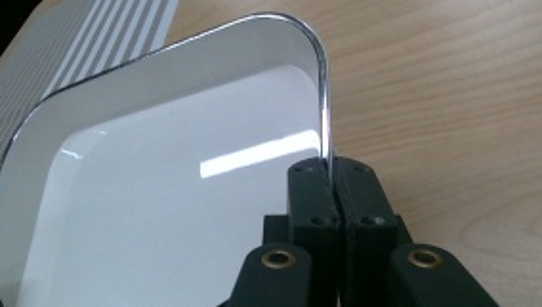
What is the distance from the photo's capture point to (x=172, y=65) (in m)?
0.184

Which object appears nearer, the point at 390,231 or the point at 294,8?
the point at 390,231

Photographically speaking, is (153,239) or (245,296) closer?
(245,296)

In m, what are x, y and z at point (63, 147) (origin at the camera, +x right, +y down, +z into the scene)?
(-0.100, -0.003, 0.207)

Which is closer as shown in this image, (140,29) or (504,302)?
(504,302)

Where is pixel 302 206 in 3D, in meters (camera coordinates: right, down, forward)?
(0.006, 0.011, 0.081)

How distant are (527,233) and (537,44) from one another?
0.279 feet

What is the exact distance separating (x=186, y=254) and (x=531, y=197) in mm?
122

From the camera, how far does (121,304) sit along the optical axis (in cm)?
15.8

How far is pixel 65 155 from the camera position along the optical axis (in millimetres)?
206

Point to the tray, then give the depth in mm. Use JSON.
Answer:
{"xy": [157, 197], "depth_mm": 173}

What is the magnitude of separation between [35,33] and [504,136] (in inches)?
22.88

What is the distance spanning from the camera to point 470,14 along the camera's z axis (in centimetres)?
19.5

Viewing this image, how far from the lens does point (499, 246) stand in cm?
13.0

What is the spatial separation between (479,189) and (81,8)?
51.3 cm

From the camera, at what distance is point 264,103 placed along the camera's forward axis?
169 mm

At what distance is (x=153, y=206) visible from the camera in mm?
172

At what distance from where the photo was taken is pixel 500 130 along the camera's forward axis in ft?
0.503
